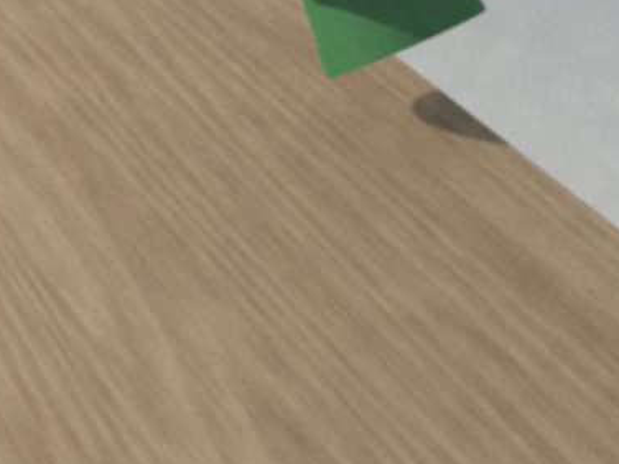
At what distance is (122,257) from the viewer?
1.893 ft

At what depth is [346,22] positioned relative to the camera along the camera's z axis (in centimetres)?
61.5

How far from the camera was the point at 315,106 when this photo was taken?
2.229 ft

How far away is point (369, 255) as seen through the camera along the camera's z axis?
1.889ft

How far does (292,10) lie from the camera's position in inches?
30.18

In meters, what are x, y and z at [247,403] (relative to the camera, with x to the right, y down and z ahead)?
(-0.021, 0.059, 0.501)

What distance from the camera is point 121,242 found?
23.07 inches

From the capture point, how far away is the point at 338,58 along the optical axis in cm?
62.4

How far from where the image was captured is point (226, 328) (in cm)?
53.7

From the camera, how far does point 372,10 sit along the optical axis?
0.61 meters

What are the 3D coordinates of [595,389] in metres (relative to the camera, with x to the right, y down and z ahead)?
(0.099, 0.054, 0.505)
